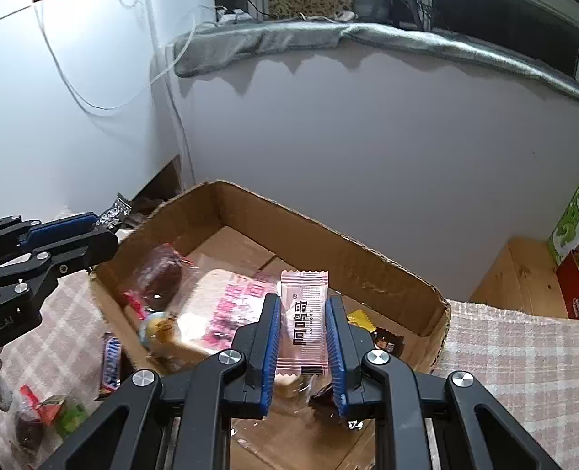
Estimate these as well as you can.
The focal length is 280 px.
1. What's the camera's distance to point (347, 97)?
52.1 centimeters
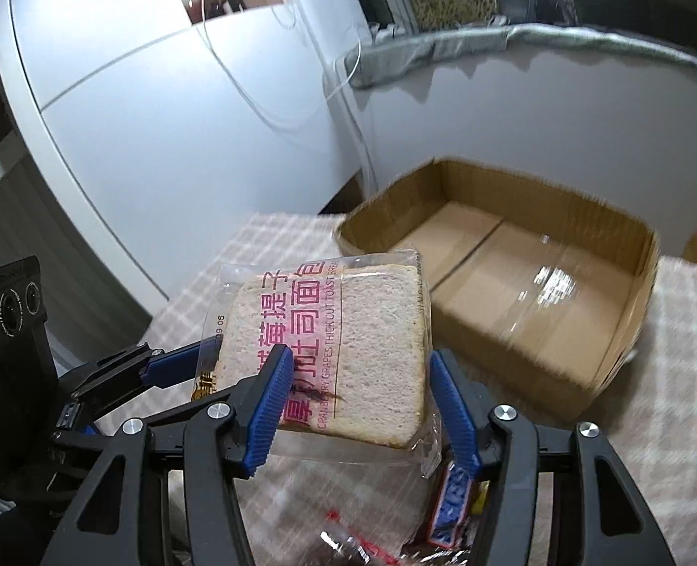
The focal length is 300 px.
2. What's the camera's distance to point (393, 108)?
65.1 centimeters
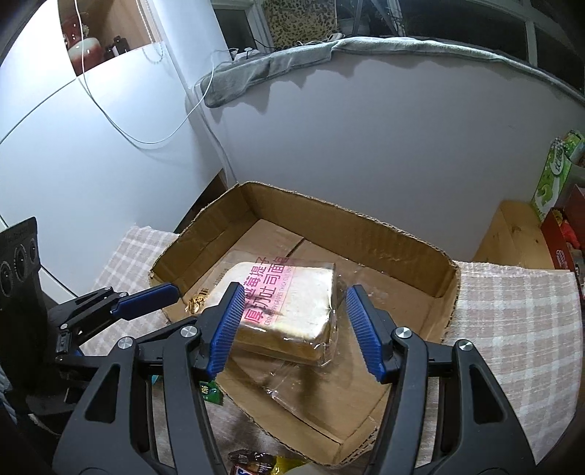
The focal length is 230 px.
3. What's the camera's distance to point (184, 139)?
58.6 centimeters
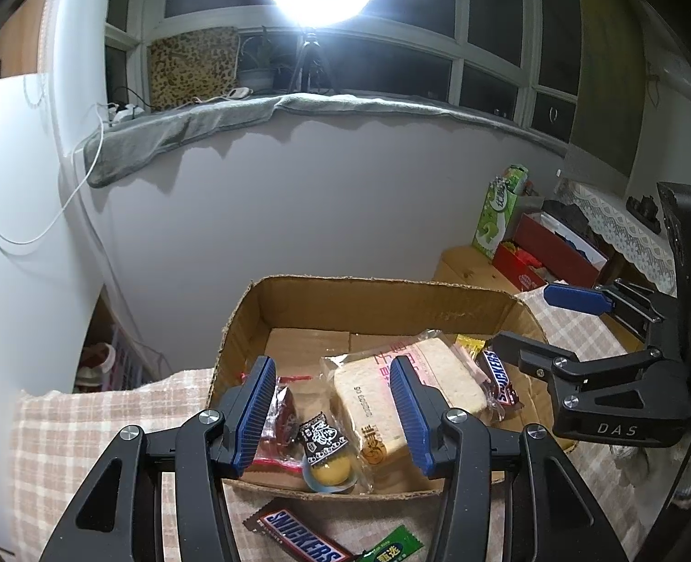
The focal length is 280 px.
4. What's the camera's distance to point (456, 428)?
7.1 centimeters
